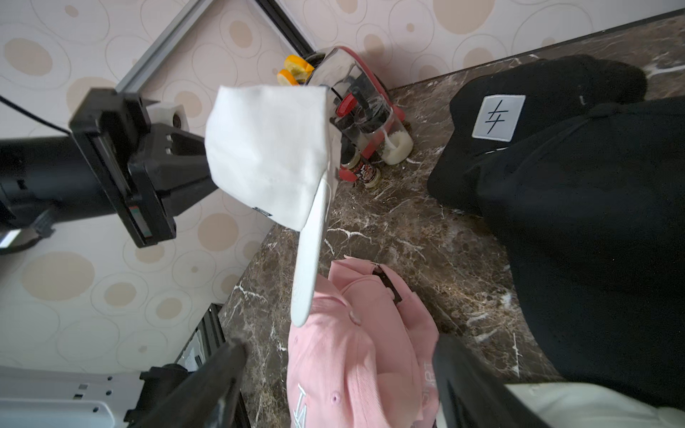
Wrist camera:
**Question:** I want to touch the white LA logo at (300, 412). How should I move, in my own frame, in cm? Digits only. Use signs: + is left and down and forward.
**Answer:** (3.7, 15.7, 5.4)

**Question:** Are my fingertips within 52cm of the brim at (610, 336)?
**Answer:** yes

